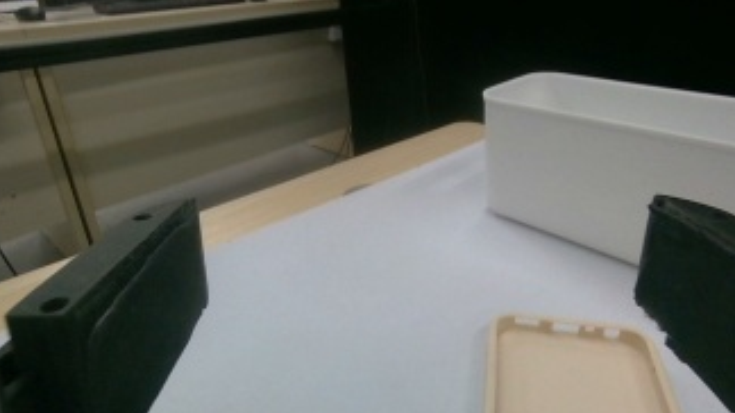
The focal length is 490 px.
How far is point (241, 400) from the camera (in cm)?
23.1
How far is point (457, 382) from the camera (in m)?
0.238
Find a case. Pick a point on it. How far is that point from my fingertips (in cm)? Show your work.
Where the fingertips would meet: at (414, 221), depth ≈ 11.4 cm
Case: at (577, 393), depth ≈ 22.9 cm
Forward = object depth − fingertip depth = 22.9 − 11.4 = 11.5 cm
Right of the fingertips ≈ 8.6 cm
Down from the fingertips ≈ 8.8 cm
Total distance = √(forward² + right² + down²) = √(11.5² + 8.6² + 8.8²) = 16.8 cm
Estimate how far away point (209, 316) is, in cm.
28.4
